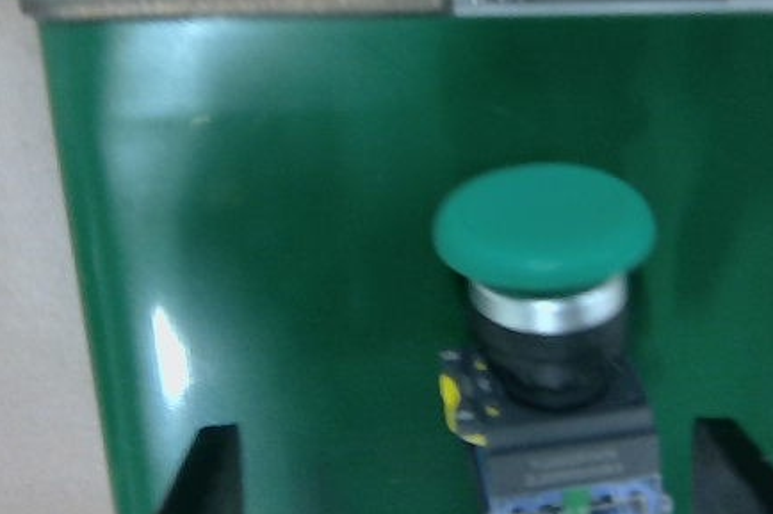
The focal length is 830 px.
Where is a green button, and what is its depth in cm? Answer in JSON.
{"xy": [531, 230], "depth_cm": 15.5}
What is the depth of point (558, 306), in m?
0.15
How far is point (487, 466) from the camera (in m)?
0.16
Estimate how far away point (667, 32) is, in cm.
15.8
